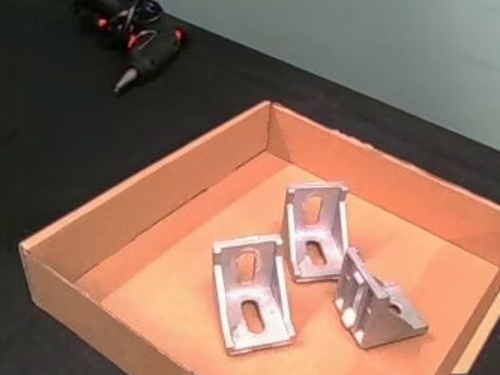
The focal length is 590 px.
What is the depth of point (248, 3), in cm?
90.4
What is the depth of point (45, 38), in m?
0.541
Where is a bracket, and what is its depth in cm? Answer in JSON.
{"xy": [239, 284], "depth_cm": 31.1}
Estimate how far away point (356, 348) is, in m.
0.301
